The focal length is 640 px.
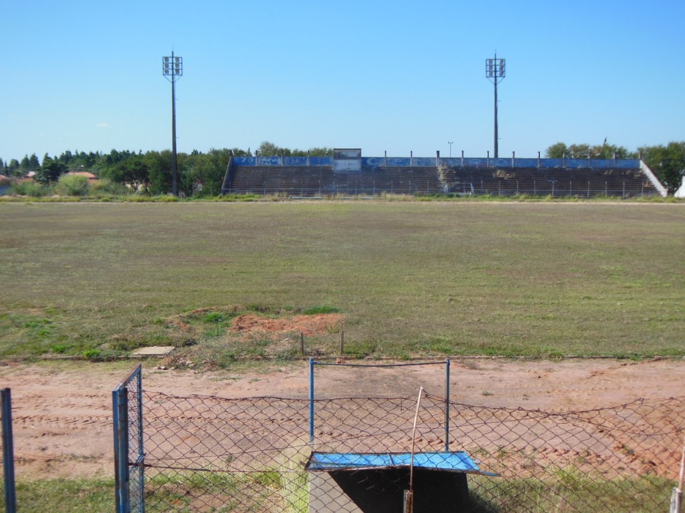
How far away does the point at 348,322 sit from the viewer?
45.1 ft

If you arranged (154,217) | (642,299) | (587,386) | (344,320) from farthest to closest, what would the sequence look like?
(154,217) → (642,299) → (344,320) → (587,386)

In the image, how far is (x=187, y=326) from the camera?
13.4 meters

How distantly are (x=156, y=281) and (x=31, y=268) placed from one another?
227 inches

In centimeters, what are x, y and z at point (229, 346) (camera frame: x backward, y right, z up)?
(-1182, -208, -165)

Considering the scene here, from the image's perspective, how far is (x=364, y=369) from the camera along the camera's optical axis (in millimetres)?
10695

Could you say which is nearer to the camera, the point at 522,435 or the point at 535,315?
the point at 522,435

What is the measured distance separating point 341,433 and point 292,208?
4390cm

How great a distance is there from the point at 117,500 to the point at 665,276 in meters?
19.7

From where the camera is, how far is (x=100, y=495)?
614 centimetres

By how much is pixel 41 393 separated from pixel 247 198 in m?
56.0

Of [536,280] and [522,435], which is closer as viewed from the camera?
[522,435]

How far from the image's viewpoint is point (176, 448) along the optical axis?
7.27 meters

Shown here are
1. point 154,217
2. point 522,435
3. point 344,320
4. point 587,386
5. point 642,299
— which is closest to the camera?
point 522,435

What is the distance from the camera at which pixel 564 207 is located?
53.2m

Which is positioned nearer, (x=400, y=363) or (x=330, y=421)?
(x=330, y=421)

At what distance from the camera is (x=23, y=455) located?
23.4 feet

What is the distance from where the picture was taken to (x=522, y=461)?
700 cm

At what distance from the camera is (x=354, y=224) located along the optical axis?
122ft

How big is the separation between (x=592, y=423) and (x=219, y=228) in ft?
94.5

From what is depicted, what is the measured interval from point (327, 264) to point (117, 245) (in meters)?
10.7

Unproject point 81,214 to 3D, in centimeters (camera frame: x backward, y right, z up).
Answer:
(-4553, -1841, 300)

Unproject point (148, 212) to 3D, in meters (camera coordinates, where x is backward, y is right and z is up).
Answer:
(-47.53, -14.28, 3.28)
